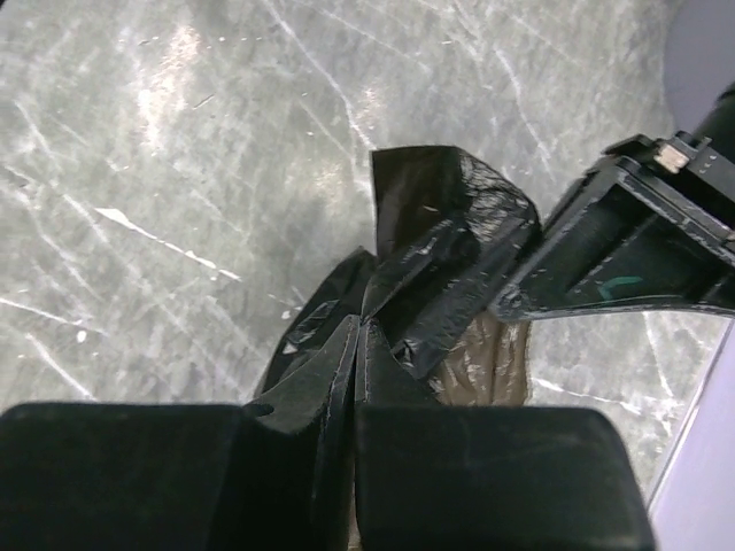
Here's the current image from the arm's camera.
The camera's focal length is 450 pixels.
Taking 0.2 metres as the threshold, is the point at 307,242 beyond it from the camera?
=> yep
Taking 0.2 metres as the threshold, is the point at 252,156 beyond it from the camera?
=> yep
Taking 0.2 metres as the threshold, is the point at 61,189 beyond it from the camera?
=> yep
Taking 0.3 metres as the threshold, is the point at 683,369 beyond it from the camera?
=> yep
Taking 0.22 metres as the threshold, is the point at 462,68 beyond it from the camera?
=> yep
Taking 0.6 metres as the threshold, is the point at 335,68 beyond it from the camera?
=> nope
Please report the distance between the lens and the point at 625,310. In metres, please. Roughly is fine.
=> 0.20
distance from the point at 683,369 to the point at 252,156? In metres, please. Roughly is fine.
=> 0.50
